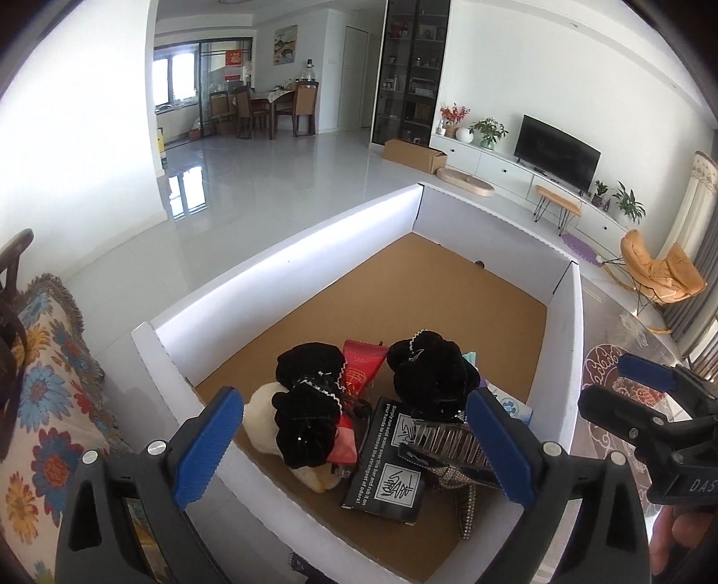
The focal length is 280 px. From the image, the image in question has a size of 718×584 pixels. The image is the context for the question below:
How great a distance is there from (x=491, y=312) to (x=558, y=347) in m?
0.127

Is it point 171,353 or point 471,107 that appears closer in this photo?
point 171,353

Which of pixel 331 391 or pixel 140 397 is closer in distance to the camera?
pixel 331 391

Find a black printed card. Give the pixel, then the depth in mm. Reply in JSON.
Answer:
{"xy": [385, 471], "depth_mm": 183}

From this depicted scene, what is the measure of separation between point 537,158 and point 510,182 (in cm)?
45.0

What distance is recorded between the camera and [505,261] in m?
0.417

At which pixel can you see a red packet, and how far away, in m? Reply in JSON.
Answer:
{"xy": [361, 365], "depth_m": 0.234}

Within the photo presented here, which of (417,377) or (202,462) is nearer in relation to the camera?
(202,462)

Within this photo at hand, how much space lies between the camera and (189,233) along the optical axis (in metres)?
1.459

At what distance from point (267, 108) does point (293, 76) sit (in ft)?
2.835

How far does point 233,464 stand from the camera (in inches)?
4.63

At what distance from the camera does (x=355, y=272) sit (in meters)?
0.401

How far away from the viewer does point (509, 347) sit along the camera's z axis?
0.324 metres

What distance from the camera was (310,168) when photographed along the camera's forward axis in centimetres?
243.8

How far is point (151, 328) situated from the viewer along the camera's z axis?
6.75 inches

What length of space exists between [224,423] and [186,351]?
165 mm

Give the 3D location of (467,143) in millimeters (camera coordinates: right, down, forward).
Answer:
(1246, -1801, 2394)

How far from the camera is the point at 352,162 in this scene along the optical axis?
8.702 ft

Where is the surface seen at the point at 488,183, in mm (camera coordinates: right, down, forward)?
(1430, -1340, 2425)

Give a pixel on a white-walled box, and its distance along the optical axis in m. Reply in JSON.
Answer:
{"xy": [287, 264], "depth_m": 0.278}
